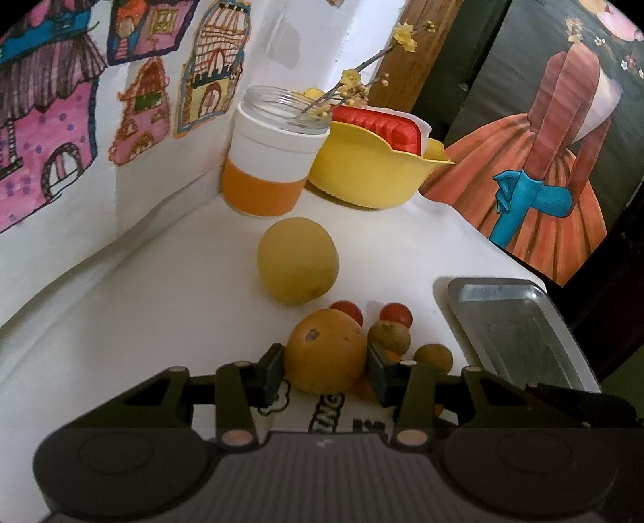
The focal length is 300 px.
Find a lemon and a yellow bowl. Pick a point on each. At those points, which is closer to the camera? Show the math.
Lemon: pixel (298, 260), depth ≈ 17.9 cm
Yellow bowl: pixel (356, 166), depth ≈ 28.1 cm
Comparison: 17.9 < 28.1
Closer to the camera: lemon
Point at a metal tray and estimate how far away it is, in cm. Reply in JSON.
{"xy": [517, 333], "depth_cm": 27.7}
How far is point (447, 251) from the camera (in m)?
0.357
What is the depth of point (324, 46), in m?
0.308
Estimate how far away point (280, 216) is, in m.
0.277
